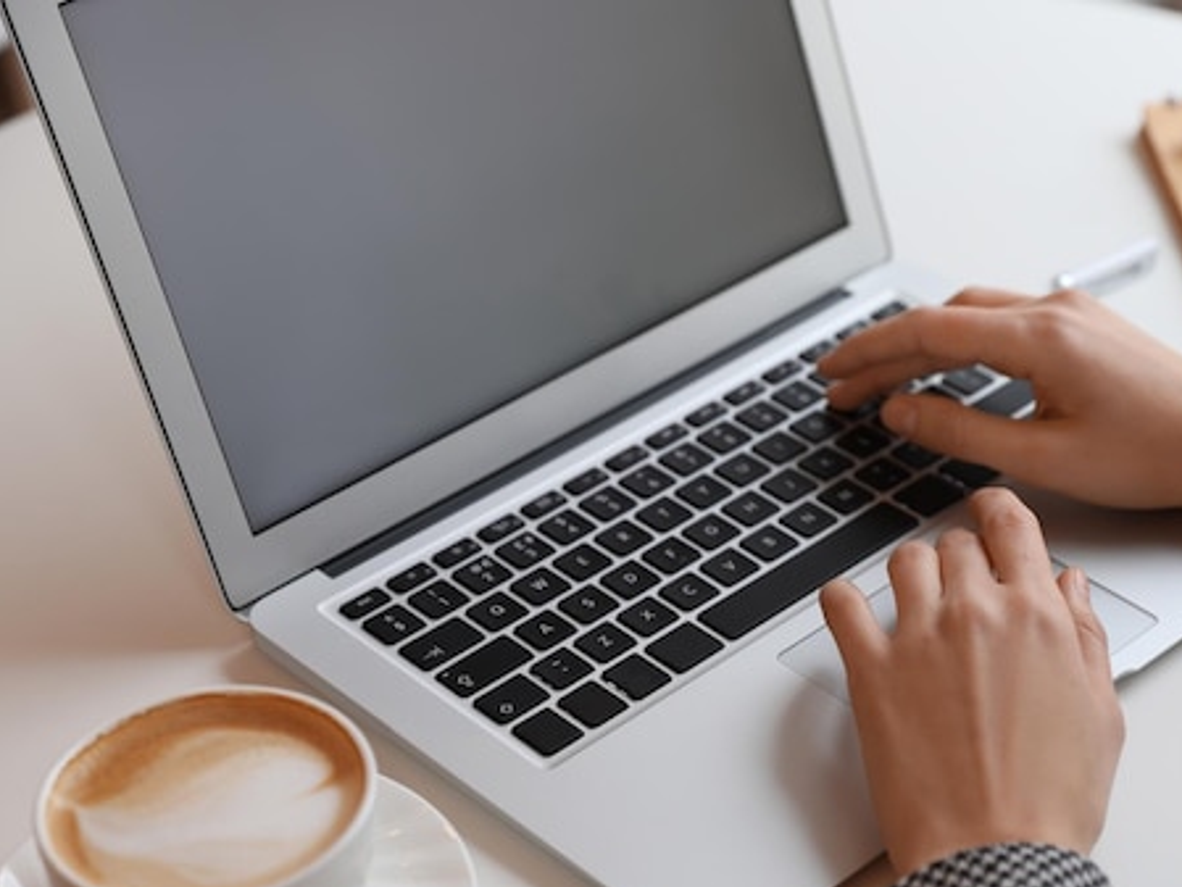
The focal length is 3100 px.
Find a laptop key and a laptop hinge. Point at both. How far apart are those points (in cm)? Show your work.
Laptop key: pixel (806, 572), depth ~ 109.8 cm
Laptop hinge: pixel (572, 438), depth ~ 116.1 cm
Offset across the image ~ 10.0 cm
Depth offset = 116.1 - 109.8 = 6.3 cm
Total distance = sqrt(offset across the image**2 + depth offset**2) = sqrt(10.0**2 + 6.3**2) = 11.8 cm
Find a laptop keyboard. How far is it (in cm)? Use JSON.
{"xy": [667, 551], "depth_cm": 110.3}
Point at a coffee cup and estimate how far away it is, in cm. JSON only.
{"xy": [217, 840], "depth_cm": 92.0}
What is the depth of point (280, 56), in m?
1.06
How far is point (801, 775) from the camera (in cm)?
101.2
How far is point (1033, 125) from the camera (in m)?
1.38
